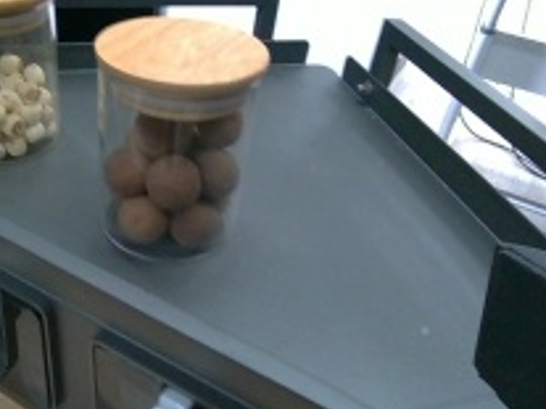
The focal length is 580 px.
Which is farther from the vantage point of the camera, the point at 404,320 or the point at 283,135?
the point at 283,135

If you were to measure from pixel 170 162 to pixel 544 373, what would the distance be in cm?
15.1

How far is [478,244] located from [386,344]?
0.291 ft

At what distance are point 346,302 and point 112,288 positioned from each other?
0.314 ft

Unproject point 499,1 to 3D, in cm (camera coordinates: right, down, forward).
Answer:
(63.8, -57.9, 178.8)

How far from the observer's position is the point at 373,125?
36.5 cm

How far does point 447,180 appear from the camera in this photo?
0.322 meters

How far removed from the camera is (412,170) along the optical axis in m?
0.330

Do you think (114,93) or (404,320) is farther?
(404,320)

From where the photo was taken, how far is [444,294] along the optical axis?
252 millimetres

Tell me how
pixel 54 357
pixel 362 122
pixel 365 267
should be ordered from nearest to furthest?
pixel 54 357 → pixel 365 267 → pixel 362 122

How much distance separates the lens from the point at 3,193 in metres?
0.253

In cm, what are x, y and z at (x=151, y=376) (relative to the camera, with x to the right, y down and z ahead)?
(-4.3, 6.1, 19.9)

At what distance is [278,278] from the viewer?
0.241 meters

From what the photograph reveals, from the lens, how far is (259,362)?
7.14 inches

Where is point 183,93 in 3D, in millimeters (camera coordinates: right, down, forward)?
(-30, -36, 189)

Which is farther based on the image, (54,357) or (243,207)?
(243,207)

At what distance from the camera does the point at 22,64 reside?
0.247 m

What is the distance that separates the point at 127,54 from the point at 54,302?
3.85 inches

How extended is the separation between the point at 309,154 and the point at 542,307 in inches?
9.51

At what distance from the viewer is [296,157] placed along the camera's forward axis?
12.61 inches

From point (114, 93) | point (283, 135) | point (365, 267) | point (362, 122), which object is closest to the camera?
point (114, 93)

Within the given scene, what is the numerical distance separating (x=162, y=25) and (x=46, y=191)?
0.313ft
